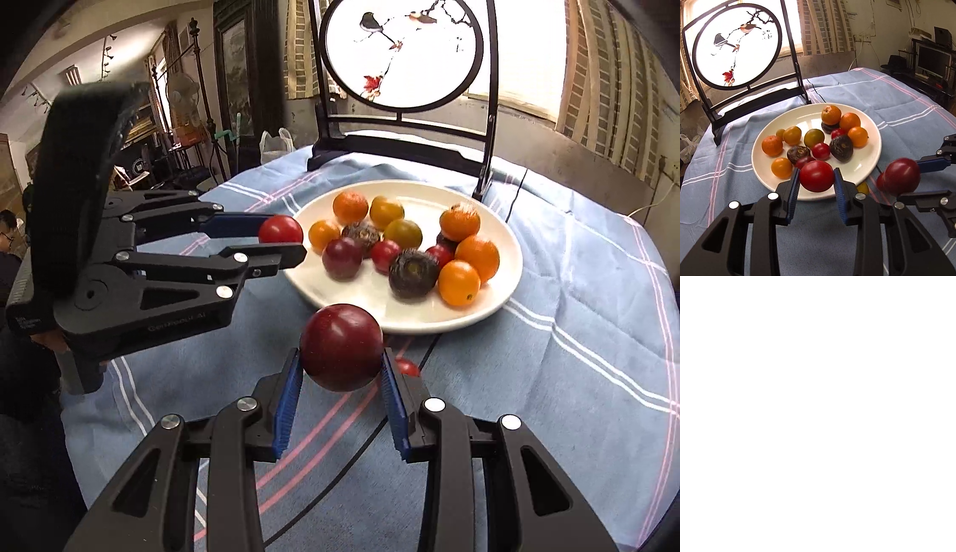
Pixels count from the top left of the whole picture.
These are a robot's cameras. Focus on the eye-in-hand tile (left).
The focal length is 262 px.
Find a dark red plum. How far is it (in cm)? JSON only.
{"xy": [341, 346], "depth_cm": 10.4}
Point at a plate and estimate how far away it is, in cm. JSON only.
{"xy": [506, 271], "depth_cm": 21.7}
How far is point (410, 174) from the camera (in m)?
0.452
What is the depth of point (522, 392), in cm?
15.6
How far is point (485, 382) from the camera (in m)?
0.169
